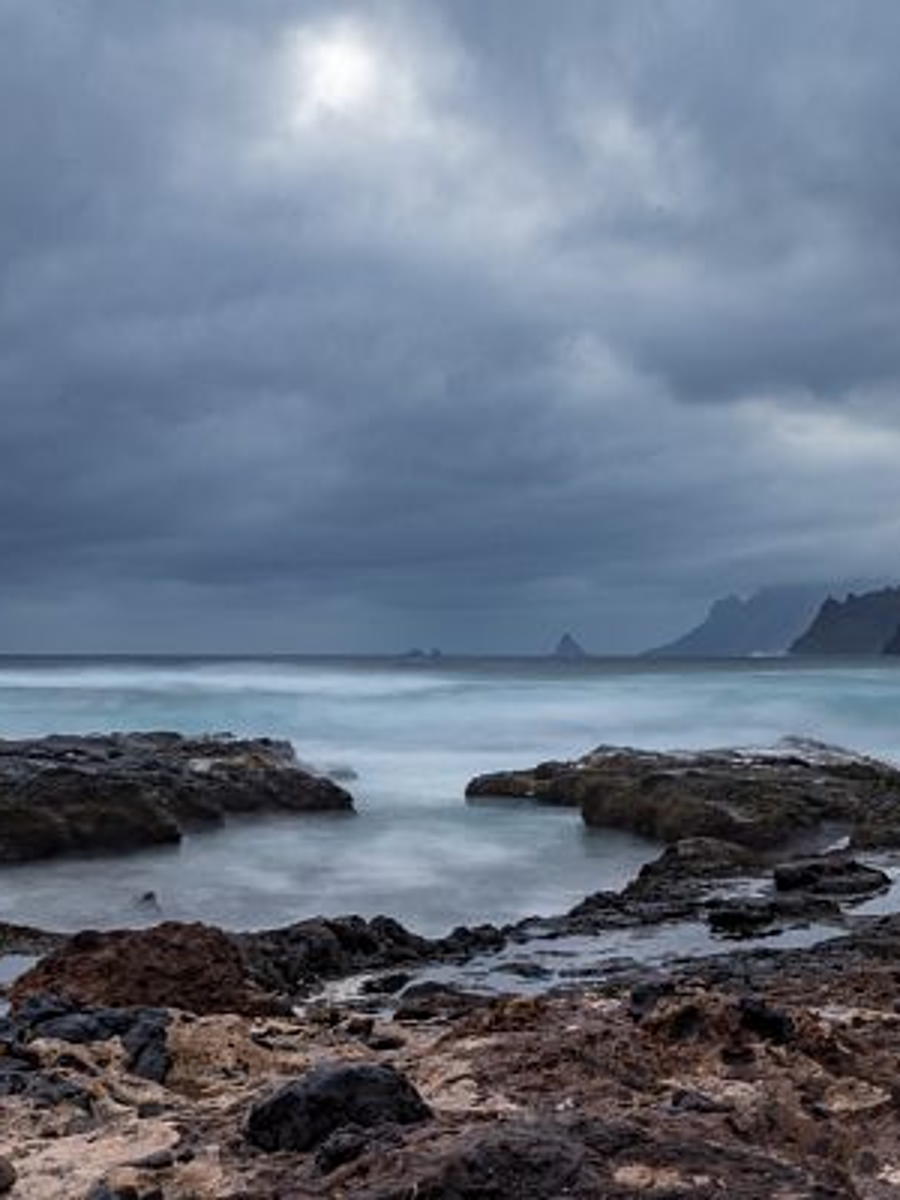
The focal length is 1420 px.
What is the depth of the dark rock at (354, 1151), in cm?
490.2
